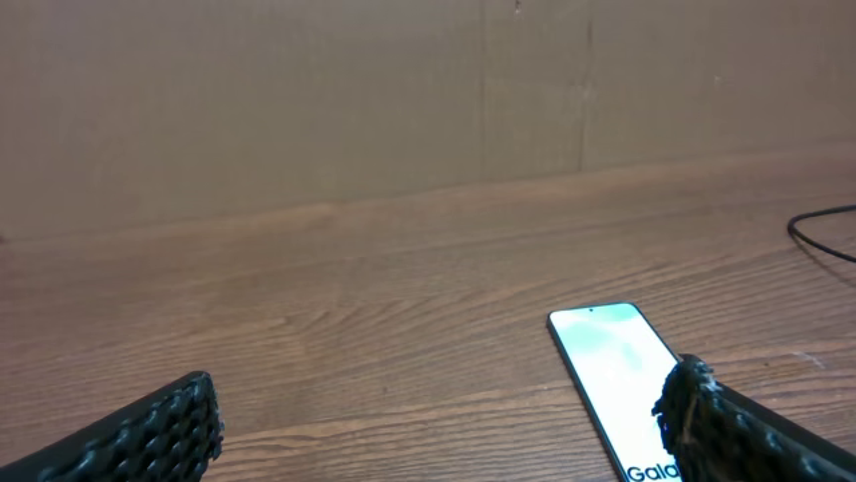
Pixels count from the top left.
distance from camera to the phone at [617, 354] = 12.4 in.
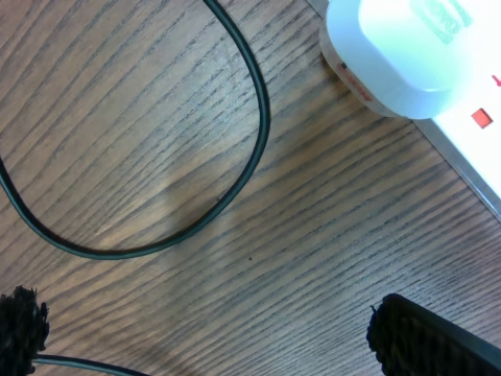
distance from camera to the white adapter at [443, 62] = 3.7 in.
